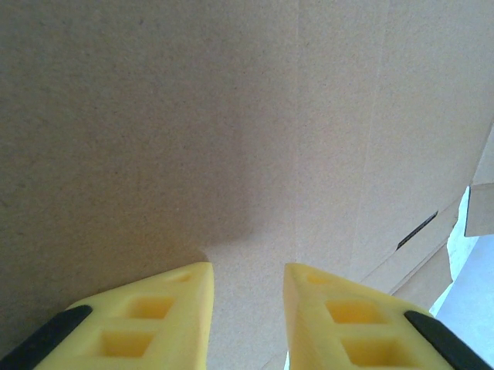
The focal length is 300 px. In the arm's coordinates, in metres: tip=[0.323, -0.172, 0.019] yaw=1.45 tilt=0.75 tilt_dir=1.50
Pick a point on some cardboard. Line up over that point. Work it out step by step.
Cardboard: pixel (251, 138)
Spot straight below the gripper: (230, 262)
Error right in the picture ≈ 0.008 m
Error up in the picture ≈ 0.041 m
Picture right, in the arm's axes = (cos(yaw), sin(yaw)) = (cos(1.45), sin(1.45)) = (0.121, 0.993)
Picture up, in the arm's axes = (-sin(yaw), cos(yaw)) = (-0.993, 0.121)
Move = error right × picture right + error up × picture up = 0.008 × (0.121, 0.993) + 0.041 × (-0.993, 0.121) = (-0.040, 0.013) m
Target = tip + move = (0.323, -0.172) + (-0.040, 0.013) = (0.283, -0.159) m
Length of the move = √((-0.040)² + 0.013²) = 0.042 m
Lined up before the move (within 0.02 m)? 0.042 ≥ 0.02, so no
